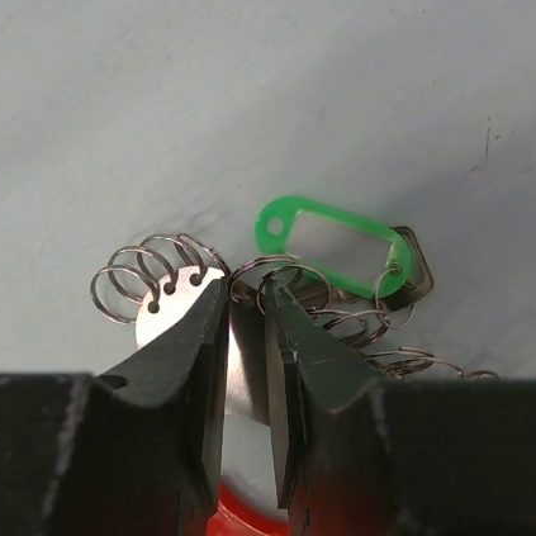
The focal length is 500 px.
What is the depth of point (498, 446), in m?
0.031
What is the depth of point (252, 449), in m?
0.159
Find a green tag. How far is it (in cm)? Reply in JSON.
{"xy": [336, 241], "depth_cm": 15.5}
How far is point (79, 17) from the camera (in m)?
0.177
